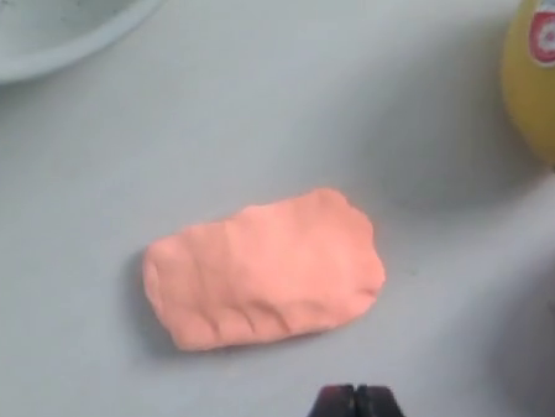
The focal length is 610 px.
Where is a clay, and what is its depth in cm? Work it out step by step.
Pixel: (287, 269)
Endpoints: (150, 302), (373, 247)
Size in pixels = sqrt((373 - 150)^2 + (302 - 247)^2) = 230 px
Physical size ≈ 7.3 cm
Distance = focal length * physical size / size in pixels = 610 * 7.3 / 230 = 19.4 cm
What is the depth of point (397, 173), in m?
0.202
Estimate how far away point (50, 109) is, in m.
0.190
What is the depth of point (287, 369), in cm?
20.5
